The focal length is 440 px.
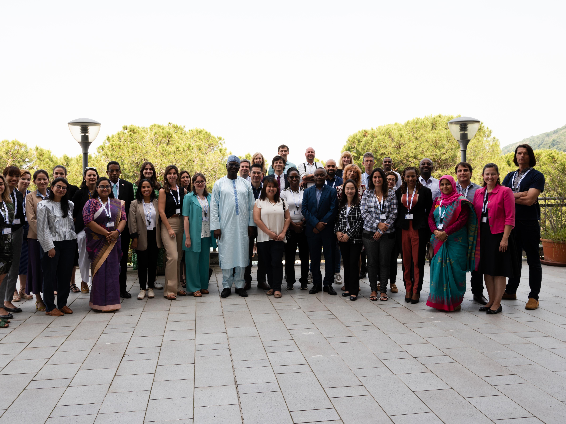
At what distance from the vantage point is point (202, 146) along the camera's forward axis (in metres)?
29.4

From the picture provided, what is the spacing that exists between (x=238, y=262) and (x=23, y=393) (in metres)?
3.62

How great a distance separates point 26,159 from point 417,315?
2857 centimetres

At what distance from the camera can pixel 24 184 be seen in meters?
6.04

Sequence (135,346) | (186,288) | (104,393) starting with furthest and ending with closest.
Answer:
(186,288) > (135,346) > (104,393)

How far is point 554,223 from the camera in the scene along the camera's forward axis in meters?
9.29

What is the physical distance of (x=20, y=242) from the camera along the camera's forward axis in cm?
565

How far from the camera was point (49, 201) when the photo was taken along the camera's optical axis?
5.47 m

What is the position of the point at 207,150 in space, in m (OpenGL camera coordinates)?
(-5.19, 4.19, -30.01)

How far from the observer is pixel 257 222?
664cm

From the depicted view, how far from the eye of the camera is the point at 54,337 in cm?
468

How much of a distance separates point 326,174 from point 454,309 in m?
2.56

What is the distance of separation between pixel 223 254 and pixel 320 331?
2.28 metres

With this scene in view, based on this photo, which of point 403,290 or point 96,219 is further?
point 403,290

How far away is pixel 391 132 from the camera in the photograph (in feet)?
99.5

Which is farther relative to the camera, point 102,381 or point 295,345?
point 295,345

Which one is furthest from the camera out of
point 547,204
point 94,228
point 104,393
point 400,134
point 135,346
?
point 400,134

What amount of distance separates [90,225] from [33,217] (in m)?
0.74

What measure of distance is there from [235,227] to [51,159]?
27.7m

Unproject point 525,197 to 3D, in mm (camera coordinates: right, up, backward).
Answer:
(3158, 186, -5856)

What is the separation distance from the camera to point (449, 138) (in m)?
29.0

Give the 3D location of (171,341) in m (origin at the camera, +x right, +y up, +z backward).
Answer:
(-1.16, -1.34, -4.55)
